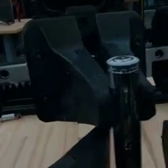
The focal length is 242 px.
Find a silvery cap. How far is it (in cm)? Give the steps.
Position in the image: (123, 65)
Endpoints: (107, 64), (139, 64)
Span in the image = 139 − 107 = 32 px
True span ≈ 1.1 cm
Distance from the camera = focal length × true span / span in the image = 242 × 1.1 / 32 = 8.3 cm
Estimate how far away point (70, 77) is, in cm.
11.9
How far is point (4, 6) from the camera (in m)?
2.86
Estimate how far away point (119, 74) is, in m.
0.08
